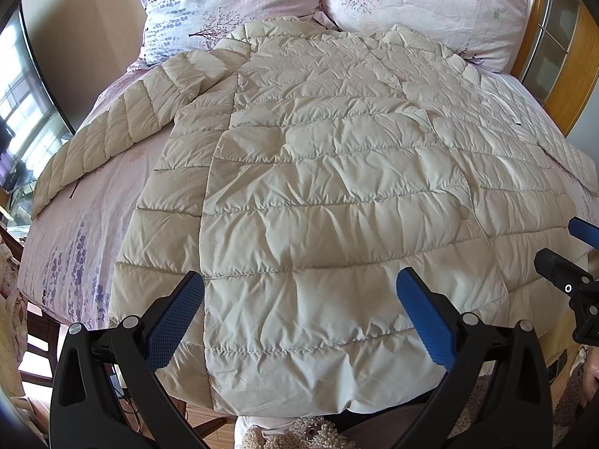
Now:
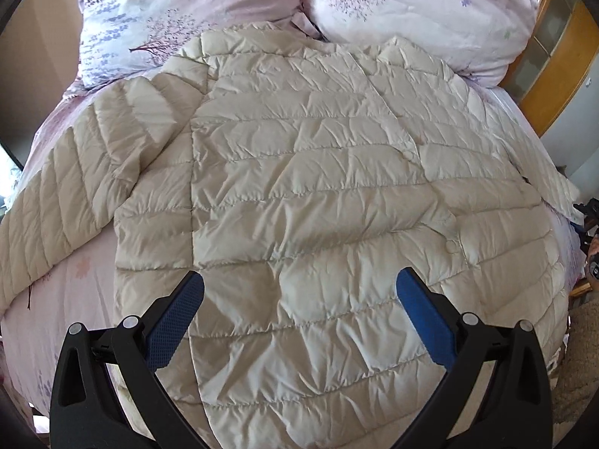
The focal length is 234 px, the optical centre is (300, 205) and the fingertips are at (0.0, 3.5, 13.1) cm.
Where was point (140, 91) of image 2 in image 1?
[200, 56]
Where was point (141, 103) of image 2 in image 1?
[201, 62]
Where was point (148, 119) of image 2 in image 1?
[206, 69]
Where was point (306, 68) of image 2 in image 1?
[322, 45]
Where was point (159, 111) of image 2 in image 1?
[215, 65]
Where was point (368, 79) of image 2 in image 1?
[369, 51]
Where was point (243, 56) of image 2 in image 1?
[276, 38]
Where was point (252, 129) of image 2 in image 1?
[279, 72]
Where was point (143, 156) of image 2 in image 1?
[203, 83]
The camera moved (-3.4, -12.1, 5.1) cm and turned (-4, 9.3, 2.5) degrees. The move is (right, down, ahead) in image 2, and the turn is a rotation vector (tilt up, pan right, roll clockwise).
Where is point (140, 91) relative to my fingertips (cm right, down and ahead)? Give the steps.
In image 1: (200, 56)
Lens distortion: too large to triangulate
Depth by eye ≈ 19.5 cm
Right of the camera ≈ -18.2 cm
Down from the camera ≈ -12.9 cm
Offset = (right, down, depth) - fingertips = (-18.2, -12.9, 19.5) - (0.0, 3.5, 13.1) = (-18.2, -16.4, 6.4) cm
Would the fingertips close on that exact spot? no
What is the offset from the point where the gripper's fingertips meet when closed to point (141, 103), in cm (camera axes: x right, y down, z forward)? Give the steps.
In image 1: (201, 62)
Lens distortion: too large to triangulate
Depth by eye ≈ 18.9 cm
Right of the camera ≈ -17.1 cm
Down from the camera ≈ -10.9 cm
Offset = (right, down, depth) - fingertips = (-17.1, -10.9, 18.9) - (0.0, 3.5, 13.1) = (-17.1, -14.4, 5.8) cm
Would the fingertips close on that exact spot? no
